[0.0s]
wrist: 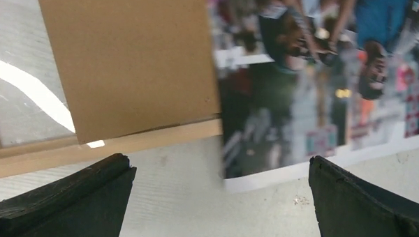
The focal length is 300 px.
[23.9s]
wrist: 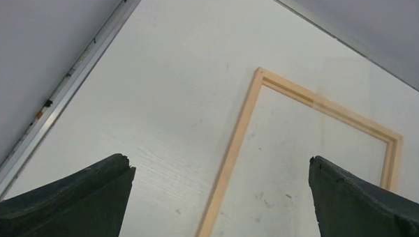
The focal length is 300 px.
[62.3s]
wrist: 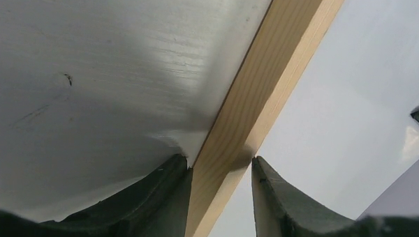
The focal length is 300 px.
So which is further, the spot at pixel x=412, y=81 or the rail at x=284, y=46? spot at pixel x=412, y=81
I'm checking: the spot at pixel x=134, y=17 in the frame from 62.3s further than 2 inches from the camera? Yep.
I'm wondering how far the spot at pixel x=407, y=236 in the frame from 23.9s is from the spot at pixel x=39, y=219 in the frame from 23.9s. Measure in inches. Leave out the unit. 3.5
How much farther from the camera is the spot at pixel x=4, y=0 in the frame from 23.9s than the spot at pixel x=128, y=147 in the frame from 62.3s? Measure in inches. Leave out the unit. 7.1
